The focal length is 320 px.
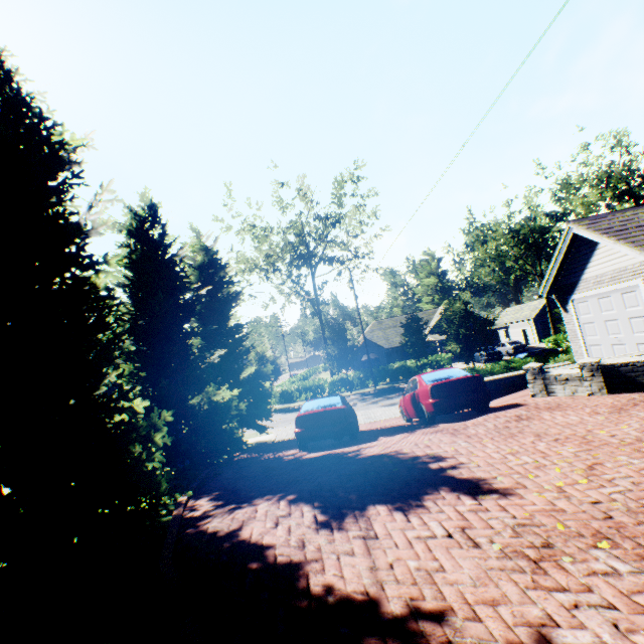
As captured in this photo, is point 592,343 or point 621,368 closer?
point 621,368

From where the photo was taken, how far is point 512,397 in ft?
38.4

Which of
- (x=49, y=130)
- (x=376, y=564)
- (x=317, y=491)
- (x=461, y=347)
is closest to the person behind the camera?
(x=376, y=564)

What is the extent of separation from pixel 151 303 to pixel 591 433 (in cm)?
1275

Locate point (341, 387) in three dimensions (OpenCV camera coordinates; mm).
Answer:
(2040, 6851, 33469)

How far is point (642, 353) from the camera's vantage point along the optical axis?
9.31 m

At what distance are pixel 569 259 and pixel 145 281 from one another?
55.4ft

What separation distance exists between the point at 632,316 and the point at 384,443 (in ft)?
33.4

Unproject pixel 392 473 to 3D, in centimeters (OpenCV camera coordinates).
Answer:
(132, 282, 600)

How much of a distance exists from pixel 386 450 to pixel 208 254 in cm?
1461

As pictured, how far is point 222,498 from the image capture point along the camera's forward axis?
692cm

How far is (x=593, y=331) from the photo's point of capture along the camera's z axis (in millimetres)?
13172

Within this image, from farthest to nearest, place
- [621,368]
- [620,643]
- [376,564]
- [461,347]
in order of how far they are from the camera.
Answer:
[461,347], [621,368], [376,564], [620,643]

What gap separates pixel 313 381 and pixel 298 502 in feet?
93.2

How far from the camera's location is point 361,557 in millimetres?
3754

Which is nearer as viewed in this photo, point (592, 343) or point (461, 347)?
point (592, 343)

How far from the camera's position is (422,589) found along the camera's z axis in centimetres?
310

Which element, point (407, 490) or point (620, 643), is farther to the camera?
point (407, 490)

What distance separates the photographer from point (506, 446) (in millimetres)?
6148

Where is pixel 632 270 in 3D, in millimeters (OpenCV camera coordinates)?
(10514, -1755, 10906)

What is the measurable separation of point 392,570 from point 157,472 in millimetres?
6369

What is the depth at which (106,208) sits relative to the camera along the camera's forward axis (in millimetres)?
7750

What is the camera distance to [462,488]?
16.0ft
